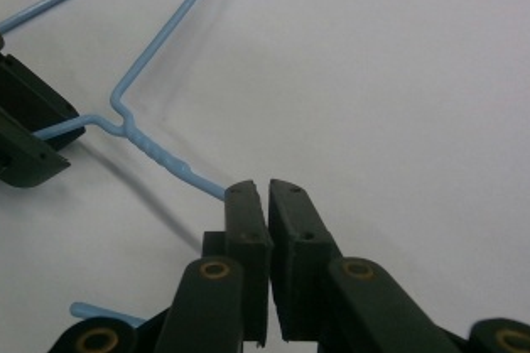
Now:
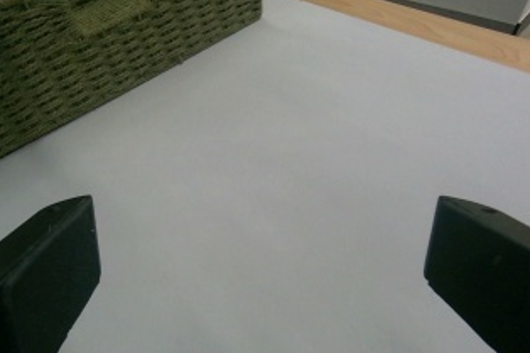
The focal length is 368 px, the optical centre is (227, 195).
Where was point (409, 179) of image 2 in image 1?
[334, 77]
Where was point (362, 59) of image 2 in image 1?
out of view
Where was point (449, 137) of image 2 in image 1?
[395, 17]
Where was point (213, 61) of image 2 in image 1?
out of view
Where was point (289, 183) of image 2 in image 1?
[160, 76]
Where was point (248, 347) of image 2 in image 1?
hidden
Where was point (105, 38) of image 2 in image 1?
out of view
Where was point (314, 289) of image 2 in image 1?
[179, 247]
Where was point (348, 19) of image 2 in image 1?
out of view
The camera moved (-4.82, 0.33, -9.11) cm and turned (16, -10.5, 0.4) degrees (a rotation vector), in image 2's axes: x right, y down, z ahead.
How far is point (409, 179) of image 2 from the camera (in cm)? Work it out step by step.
Same point in image 1: (334, 77)
Lens distortion: small
Corrected for the turn = (334, 77) rotated by (-16, 10.5, -0.4) degrees = (404, 178)
Shift in x = 404 − 409 = -5 px, too small to triangulate
Depth ≈ 28.0 cm
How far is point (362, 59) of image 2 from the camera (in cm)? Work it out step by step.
Same point in image 1: out of view, so can't triangulate
Depth ≈ 38.7 cm
